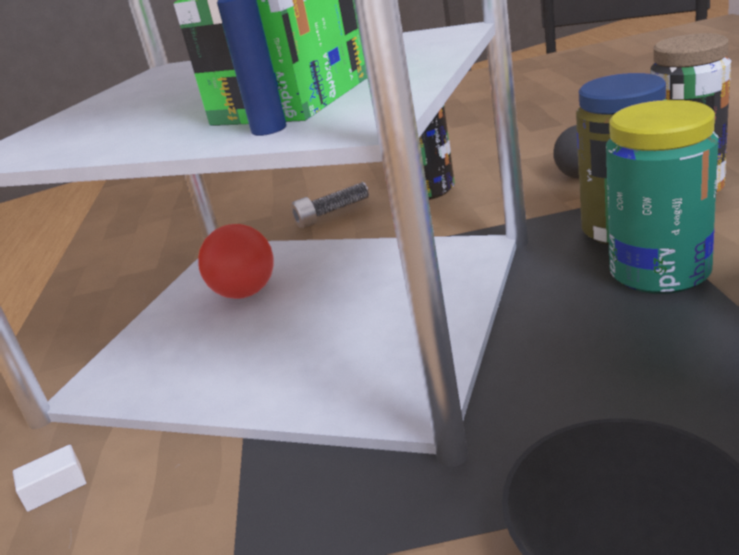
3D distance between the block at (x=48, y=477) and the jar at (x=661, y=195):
454 mm
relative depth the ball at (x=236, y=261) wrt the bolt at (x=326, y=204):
-178 mm
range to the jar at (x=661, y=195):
510 mm
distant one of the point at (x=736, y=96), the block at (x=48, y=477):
The point at (x=736, y=96)
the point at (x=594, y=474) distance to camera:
395 mm
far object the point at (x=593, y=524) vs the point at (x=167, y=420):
The point at (x=167, y=420)
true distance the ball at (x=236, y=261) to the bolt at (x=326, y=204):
201 mm
